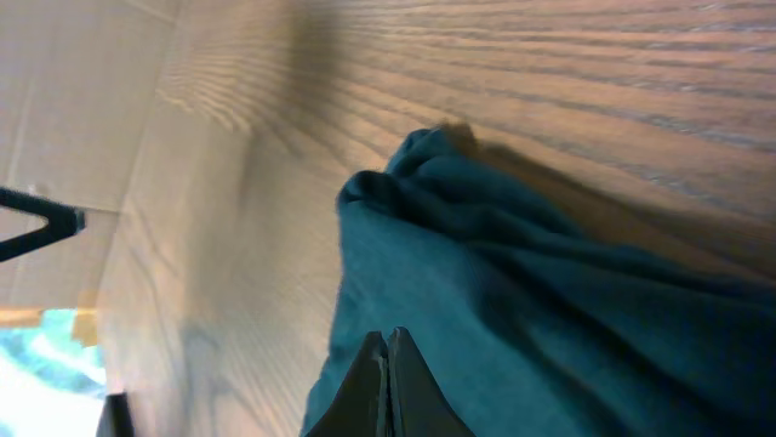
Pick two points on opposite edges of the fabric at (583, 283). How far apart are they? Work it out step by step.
Real size ≈ 16.8 cm
Opposite edges: (342, 281), (754, 285)
Size in the image = √((754 - 342)² + (285 - 281)²) = 412 px
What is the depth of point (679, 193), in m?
0.126
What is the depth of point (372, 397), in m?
0.063
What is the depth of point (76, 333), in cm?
78.1
